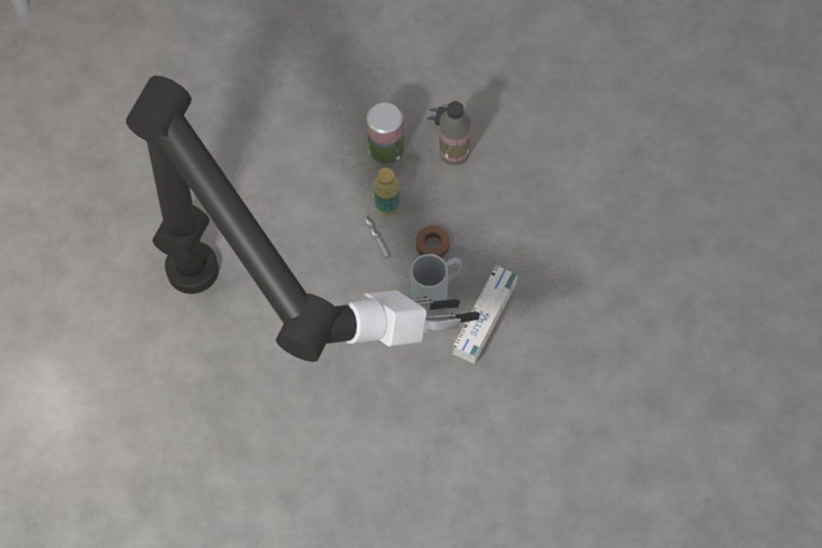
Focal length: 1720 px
Input: How far into the scene is the point at x=256, y=425, counting from the camera? Roughly is fine. Spell it out.
Output: Three hundred one centimetres
Input: How far does the mug at x=431, y=276 lie from the point of view of this shot? Roughly is fine. Spell it out.
Output: Three hundred eleven centimetres
Input: What depth would a depth sensor at the camera report for the can at x=385, y=133? Roughly is fine. Spell it out.
Output: Three hundred twelve centimetres
Input: please estimate depth for the point at x=205, y=217
Roughly is fine. Spell it out.
Output: Two hundred ninety-eight centimetres
Input: Please determine how far apart the can at x=385, y=133 and the mug at x=431, y=276 are. Roughly is fine. Spell it out.
Output: Twenty-seven centimetres
